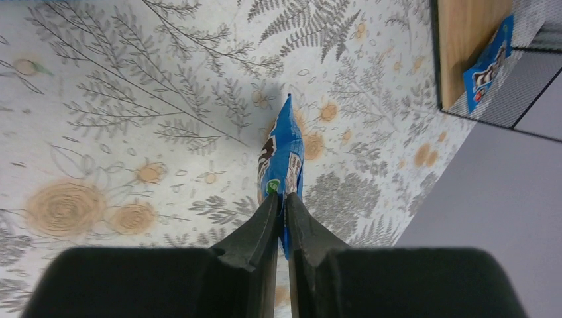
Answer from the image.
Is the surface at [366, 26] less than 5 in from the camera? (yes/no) No.
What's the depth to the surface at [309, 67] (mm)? Somewhere near 252 mm.
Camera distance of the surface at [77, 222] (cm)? The camera is 19.0 cm from the surface at [77, 222].
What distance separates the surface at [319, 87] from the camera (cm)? Estimated at 26.8 cm.
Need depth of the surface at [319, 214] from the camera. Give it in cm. About 34.6 cm.
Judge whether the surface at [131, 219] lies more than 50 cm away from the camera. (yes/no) No.
